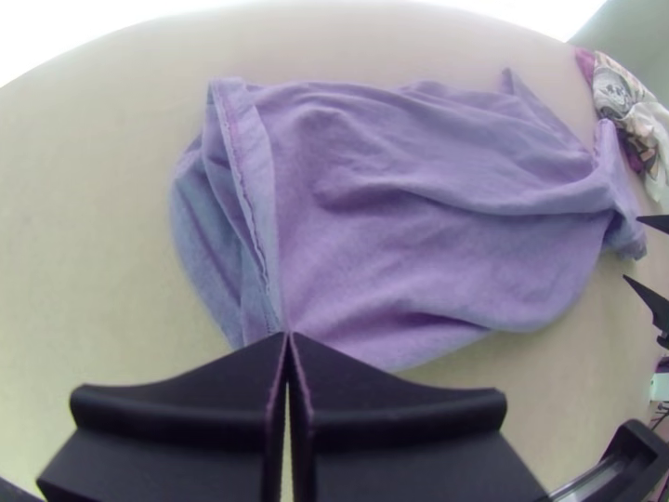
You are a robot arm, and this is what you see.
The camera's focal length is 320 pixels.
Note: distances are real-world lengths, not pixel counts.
Question: Please determine how far apart pixel (x=48, y=51) and pixel (x=284, y=202) are.
Answer: 341 millimetres

Question: i need the depth for the shirt near (x=439, y=204)
Answer: 216 millimetres

Question: Give me the range from the camera to pixel (x=48, y=51).
Answer: 194 millimetres

